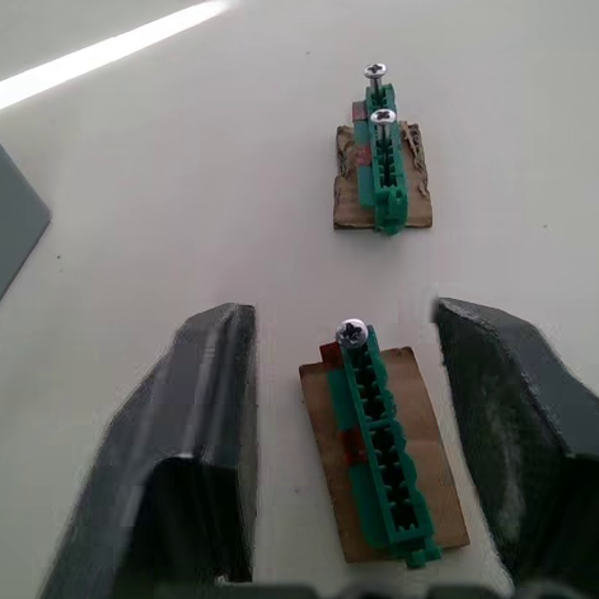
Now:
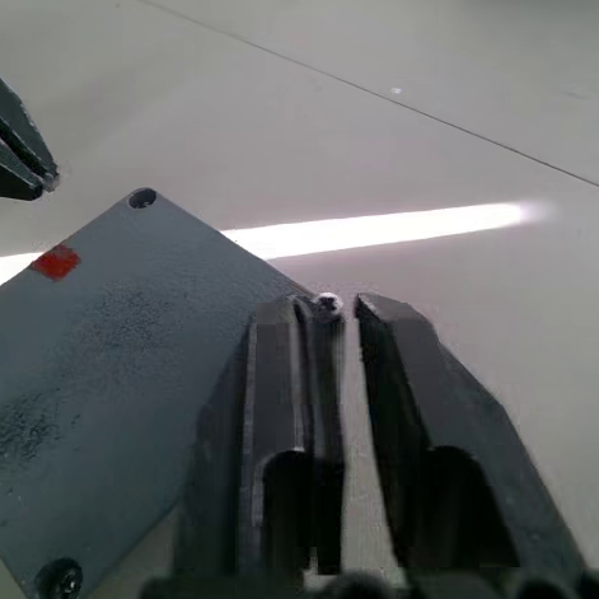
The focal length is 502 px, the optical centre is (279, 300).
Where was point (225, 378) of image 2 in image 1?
on the gripper
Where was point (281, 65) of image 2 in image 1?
out of view
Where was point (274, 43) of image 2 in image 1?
out of view
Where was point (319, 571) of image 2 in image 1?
on the gripper
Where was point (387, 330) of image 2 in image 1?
on the gripper
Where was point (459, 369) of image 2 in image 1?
on the gripper
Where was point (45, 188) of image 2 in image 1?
out of view
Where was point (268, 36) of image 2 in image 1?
out of view
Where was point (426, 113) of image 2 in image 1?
out of view
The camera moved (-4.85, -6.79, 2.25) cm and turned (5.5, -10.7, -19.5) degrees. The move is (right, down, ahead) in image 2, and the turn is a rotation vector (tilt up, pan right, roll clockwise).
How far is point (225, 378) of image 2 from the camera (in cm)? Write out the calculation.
In image 1: it moves with the camera, so can't triangulate
Estimated depth ~ 9.0 cm
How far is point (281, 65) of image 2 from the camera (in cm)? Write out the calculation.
In image 1: out of view, so can't triangulate
Estimated depth ~ 27.1 cm
